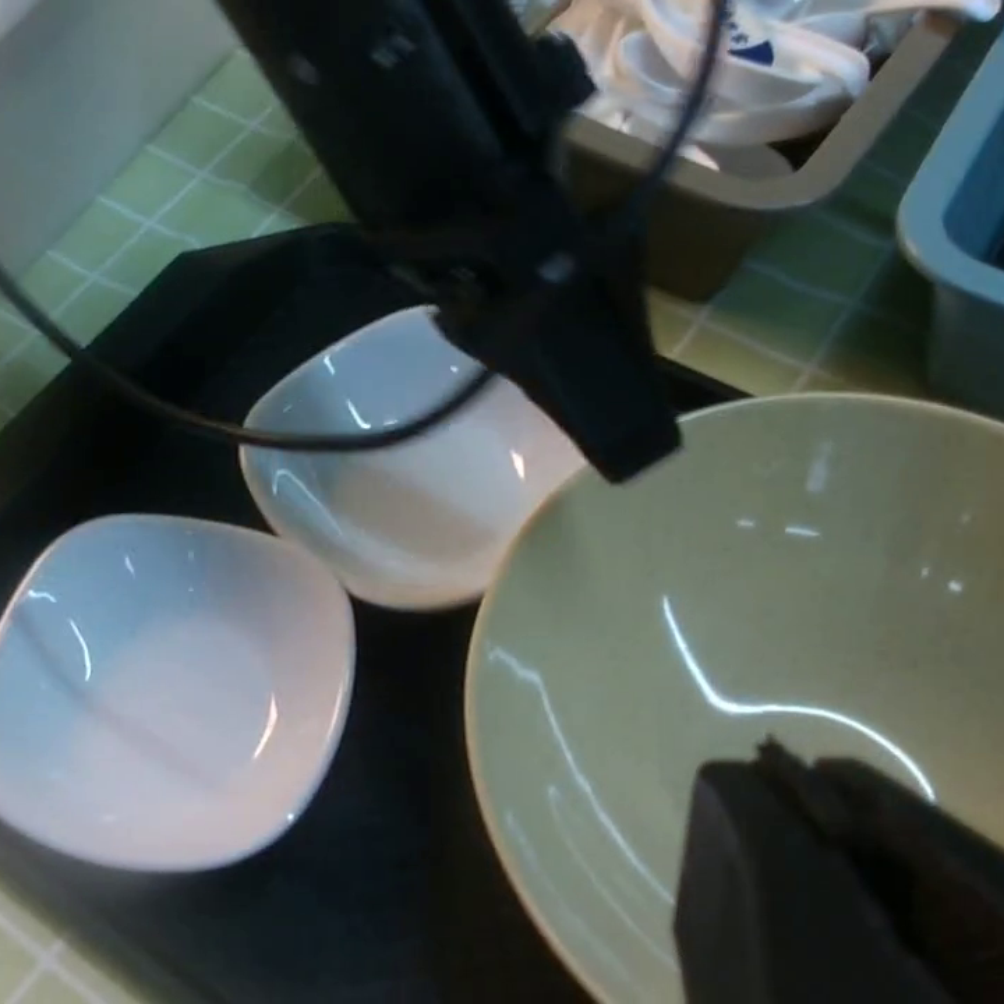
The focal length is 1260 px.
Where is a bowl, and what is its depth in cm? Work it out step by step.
Location: (161, 692)
Edge pixels: (120, 868), (201, 522)
Span in pixels = √((201 − 120)² + (868 − 522)²) = 355 px
True span ≈ 12.9 cm
Depth = focal length × true span ÷ span in pixels = 1260 × 12.9 ÷ 355 = 45.8 cm
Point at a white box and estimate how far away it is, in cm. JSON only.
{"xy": [36, 81], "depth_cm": 52.0}
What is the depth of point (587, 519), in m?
0.407
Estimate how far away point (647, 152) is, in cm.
46.5
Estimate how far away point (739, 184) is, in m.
0.454
